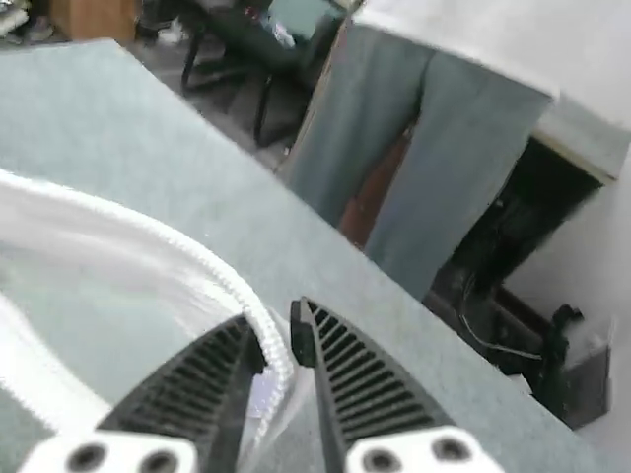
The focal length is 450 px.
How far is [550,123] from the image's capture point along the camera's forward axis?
141.2cm

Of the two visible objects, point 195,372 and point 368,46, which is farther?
point 368,46

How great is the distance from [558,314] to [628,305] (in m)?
0.257

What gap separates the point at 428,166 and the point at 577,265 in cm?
106.8

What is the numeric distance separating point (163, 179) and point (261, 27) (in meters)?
1.913

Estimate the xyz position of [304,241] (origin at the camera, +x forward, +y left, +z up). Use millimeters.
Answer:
(603, 7, -14)

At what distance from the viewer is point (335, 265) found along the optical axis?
1.946 ft

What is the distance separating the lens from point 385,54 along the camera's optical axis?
90.3 centimetres

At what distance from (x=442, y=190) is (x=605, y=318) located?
3.276ft

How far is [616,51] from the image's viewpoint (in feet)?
4.526

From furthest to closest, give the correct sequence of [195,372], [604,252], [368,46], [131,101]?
[604,252] → [368,46] → [131,101] → [195,372]

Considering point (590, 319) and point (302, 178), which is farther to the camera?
point (590, 319)

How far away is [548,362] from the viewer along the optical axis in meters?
1.515

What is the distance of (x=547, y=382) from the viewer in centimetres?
144.1

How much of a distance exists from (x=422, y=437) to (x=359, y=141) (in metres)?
0.986

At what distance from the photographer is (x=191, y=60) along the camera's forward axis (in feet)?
7.445

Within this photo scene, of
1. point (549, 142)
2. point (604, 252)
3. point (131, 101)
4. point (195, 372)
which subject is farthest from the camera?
point (604, 252)

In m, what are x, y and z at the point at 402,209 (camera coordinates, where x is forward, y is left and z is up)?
(1.038, -0.216, 0.051)

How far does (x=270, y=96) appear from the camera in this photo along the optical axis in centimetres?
243.3

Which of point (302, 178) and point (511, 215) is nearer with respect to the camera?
point (302, 178)

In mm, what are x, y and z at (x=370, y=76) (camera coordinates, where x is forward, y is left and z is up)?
(936, -126, 323)

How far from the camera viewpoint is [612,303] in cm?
161.7

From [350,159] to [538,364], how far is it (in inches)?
42.51
